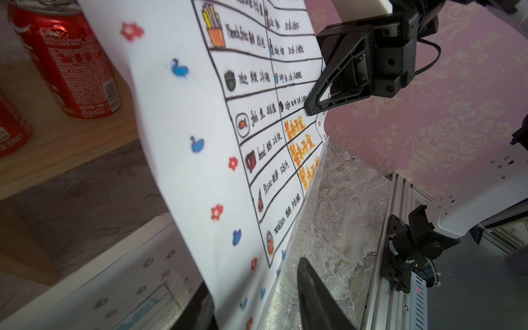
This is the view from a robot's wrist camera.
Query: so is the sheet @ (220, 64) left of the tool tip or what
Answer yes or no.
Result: yes
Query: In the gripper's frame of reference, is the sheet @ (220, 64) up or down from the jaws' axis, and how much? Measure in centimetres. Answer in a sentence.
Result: The up/down offset of the sheet @ (220, 64) from the tool axis, in the end effector's frame, is 8.7 cm up.
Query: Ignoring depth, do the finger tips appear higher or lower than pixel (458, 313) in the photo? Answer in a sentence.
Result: The finger tips are higher in the photo.
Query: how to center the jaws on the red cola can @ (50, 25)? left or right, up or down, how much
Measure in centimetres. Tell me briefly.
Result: Just 18.8 cm to the left and 11.5 cm up.
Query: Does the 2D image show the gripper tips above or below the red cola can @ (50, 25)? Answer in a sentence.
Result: The gripper tips appear below the red cola can @ (50, 25) in the 2D image.
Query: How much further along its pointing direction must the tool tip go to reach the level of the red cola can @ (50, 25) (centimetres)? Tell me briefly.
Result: 13.6 cm from the fingertips.
